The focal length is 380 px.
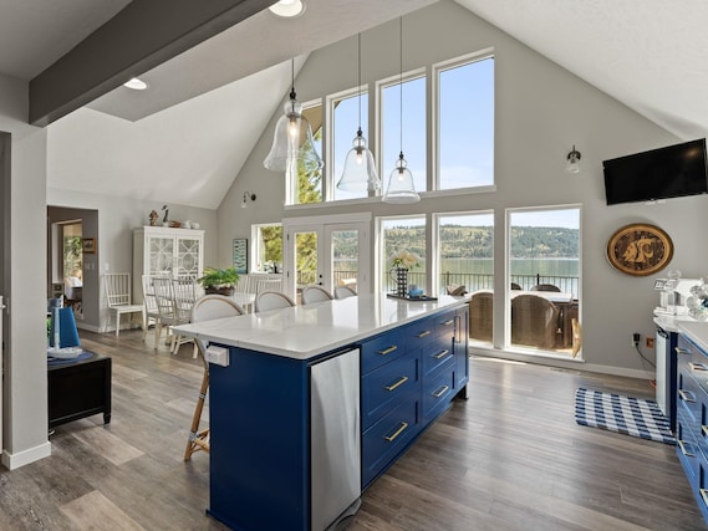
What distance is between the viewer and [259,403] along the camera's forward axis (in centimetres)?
164

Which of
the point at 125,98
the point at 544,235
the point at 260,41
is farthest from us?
the point at 544,235

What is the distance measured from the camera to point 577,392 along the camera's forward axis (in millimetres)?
3677

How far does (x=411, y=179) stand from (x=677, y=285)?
2366 millimetres

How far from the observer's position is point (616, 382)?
3996 mm

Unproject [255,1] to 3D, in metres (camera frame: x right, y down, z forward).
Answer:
(-0.33, -0.88, 1.25)

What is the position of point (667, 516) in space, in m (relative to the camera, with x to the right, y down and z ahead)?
(1.53, 1.23, 1.93)

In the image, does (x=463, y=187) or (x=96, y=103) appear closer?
(x=96, y=103)

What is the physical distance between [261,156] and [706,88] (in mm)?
6291

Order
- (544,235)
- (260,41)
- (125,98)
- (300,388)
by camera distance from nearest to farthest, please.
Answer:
(300,388) → (260,41) → (125,98) → (544,235)

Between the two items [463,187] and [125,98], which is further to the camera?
[463,187]

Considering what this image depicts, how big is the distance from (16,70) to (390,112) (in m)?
4.71

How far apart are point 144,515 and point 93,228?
5856 mm

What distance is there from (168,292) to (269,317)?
10.8 feet

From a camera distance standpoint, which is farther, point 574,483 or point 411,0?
point 574,483

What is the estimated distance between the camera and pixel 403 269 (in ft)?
12.1

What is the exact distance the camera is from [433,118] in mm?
5465

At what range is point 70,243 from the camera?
25.8 feet

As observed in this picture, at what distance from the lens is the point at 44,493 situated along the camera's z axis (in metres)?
1.98

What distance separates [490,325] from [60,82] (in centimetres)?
488

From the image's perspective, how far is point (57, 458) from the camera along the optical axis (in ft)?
7.64

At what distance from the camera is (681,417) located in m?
2.19

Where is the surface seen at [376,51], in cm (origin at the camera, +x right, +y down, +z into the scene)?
(34, -331, 590)
